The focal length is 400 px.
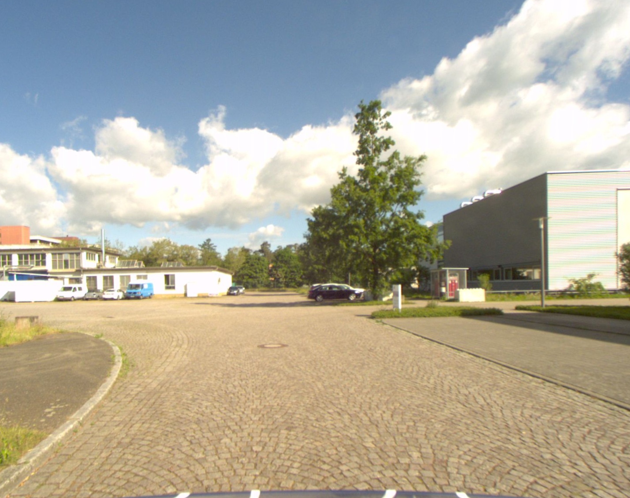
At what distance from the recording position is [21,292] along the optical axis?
44364 millimetres

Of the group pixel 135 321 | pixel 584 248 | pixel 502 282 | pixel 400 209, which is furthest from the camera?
pixel 502 282

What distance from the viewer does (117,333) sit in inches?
551

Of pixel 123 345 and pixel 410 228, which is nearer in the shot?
pixel 123 345

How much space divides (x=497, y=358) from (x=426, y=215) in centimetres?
2106

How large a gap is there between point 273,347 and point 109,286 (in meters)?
50.8

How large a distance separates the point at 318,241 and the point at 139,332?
14.9 metres

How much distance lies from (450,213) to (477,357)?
130 ft

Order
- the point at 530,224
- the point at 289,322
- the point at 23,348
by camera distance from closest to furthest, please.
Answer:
1. the point at 23,348
2. the point at 289,322
3. the point at 530,224

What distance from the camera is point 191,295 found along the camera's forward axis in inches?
2084

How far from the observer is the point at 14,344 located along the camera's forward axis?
31.9 feet

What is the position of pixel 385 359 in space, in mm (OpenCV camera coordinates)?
(1377, 2292, 8320)

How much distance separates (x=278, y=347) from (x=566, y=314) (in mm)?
12857

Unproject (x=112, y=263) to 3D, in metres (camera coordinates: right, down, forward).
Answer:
(-33.65, 2.42, 61.94)

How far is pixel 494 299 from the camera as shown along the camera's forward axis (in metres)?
27.4

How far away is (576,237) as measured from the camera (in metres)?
30.5

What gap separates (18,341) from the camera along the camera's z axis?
10.1m

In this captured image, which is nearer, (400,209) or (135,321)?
(135,321)

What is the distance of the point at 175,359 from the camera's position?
892 centimetres

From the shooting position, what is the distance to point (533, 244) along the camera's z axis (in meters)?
32.2

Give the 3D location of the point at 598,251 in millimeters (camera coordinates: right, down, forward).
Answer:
(18783, 400, 30651)

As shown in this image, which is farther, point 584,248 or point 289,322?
point 584,248

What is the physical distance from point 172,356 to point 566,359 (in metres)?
8.30
